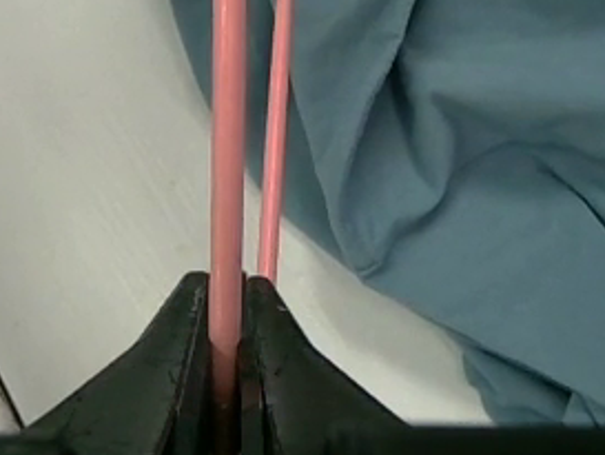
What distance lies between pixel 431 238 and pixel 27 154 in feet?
0.713

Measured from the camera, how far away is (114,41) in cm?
47.3

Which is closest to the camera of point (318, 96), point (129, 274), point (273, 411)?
point (273, 411)

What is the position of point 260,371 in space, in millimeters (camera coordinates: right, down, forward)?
(-5, 16, 101)

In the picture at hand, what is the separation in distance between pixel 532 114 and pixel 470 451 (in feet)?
1.160

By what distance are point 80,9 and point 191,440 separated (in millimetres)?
432

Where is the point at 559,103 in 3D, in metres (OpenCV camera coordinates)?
(0.107, -0.053, 0.375)

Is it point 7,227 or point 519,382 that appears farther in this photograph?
point 7,227

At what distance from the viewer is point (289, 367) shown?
102 millimetres

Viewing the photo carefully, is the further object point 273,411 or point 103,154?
point 103,154

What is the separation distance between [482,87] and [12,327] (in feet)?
0.823

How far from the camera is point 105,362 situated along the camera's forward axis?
41.9cm

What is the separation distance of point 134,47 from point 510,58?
0.675 feet

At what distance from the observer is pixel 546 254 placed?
37.1 cm

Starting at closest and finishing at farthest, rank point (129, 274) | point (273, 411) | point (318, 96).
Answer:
point (273, 411) < point (318, 96) < point (129, 274)

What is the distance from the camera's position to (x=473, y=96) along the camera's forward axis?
1.237 ft

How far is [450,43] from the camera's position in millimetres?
382

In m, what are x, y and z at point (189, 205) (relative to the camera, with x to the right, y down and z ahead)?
(-0.058, -0.012, 0.440)

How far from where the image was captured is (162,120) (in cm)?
45.5

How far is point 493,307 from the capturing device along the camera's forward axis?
0.369 meters

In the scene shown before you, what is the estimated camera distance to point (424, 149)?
383 millimetres

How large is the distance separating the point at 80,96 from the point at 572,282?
26.6 cm
